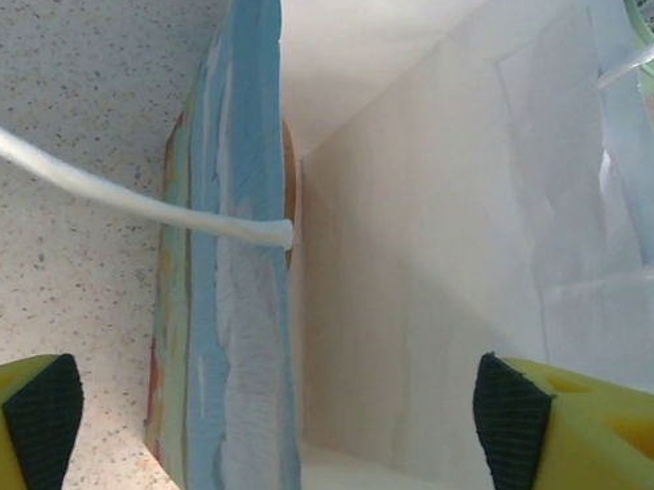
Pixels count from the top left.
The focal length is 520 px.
how far in front of the tool tip is the bag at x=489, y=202, along the approach
13.3 cm
Does the end effector need a leftward or rightward shift to align with the bag?
right
